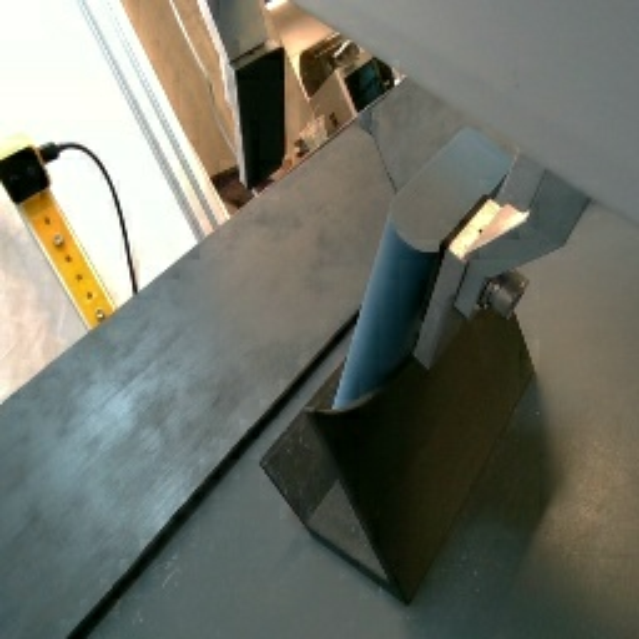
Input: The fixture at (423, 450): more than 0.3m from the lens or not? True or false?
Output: False
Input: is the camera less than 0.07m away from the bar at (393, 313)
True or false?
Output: False
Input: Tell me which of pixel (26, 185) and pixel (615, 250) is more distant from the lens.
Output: Pixel (26, 185)
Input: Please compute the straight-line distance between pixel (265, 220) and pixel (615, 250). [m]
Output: 0.369m
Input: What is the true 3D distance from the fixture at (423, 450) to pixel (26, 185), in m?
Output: 0.485m
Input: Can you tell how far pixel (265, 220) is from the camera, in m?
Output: 0.506m
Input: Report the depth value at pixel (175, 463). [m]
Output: 0.347m
